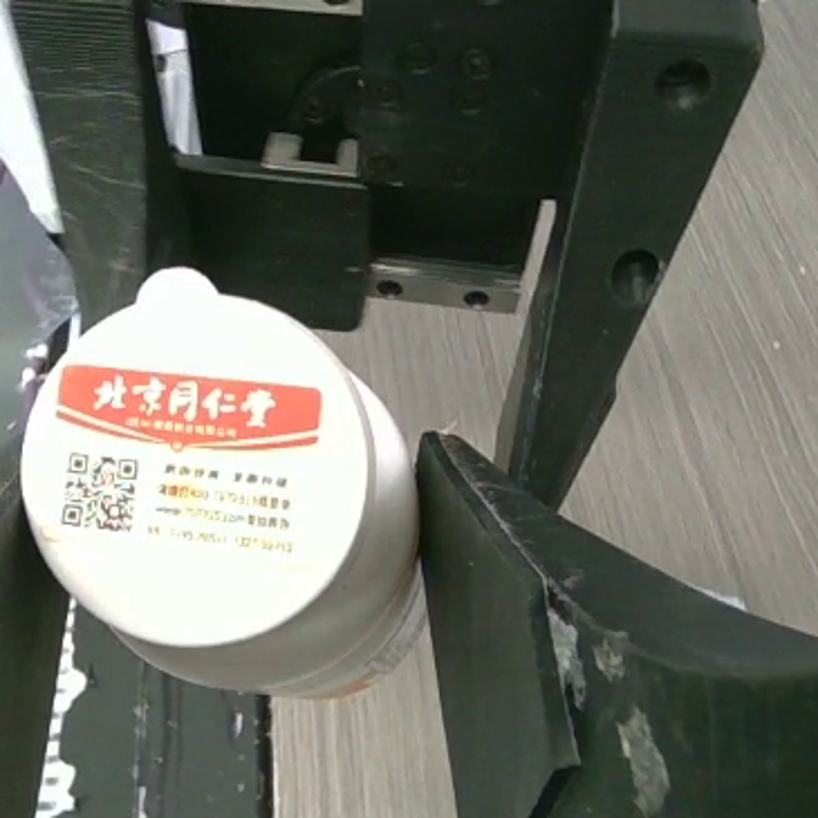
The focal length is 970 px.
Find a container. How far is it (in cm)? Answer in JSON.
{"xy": [216, 465], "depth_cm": 10.5}
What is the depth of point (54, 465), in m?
0.108
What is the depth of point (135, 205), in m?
0.171
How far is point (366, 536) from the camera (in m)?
0.110
